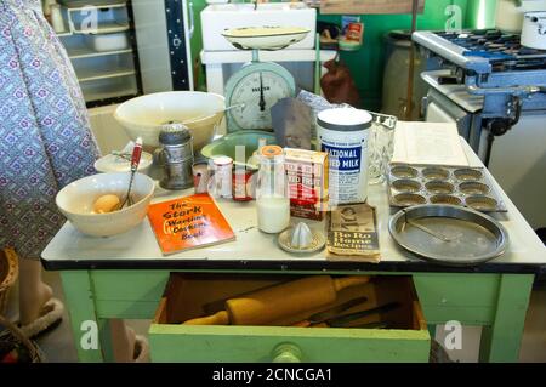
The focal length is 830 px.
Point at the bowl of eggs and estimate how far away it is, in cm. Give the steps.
Location: (106, 203)
Edge pixels: (60, 209), (152, 195)
Apparent span = √((152 − 60)² + (209 − 195)²) = 93 px
Actual span ≈ 19.1 cm
Distance from the camera = focal length × actual span ÷ apparent span = 830 × 19.1 ÷ 93 = 170.5 cm
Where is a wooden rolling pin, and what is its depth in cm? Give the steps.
Location: (280, 300)
Edge pixels: (186, 324), (368, 278)
Apparent span = √((368 − 186)² + (324 − 278)²) = 188 px
Actual span ≈ 37.4 cm
Distance from the camera = focal length × actual span ÷ apparent span = 830 × 37.4 ÷ 188 = 165.1 cm
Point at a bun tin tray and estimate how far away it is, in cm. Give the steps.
Location: (442, 187)
Edge pixels: (387, 178), (499, 194)
Apparent span = √((499 − 387)² + (194 − 178)²) = 113 px
Actual span ≈ 24.8 cm
Distance from the camera = focal length × actual span ÷ apparent span = 830 × 24.8 ÷ 113 = 182.2 cm
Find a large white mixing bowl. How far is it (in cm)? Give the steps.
Location: (170, 112)
Edge pixels: (115, 118), (223, 111)
Apparent span = √((223 − 115)² + (118 − 111)²) = 108 px
Actual span ≈ 27.4 cm
Distance from the camera = focal length × actual span ÷ apparent span = 830 × 27.4 ÷ 108 = 210.6 cm
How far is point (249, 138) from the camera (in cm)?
199.0
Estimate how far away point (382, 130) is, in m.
1.883
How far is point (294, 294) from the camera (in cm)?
165.4
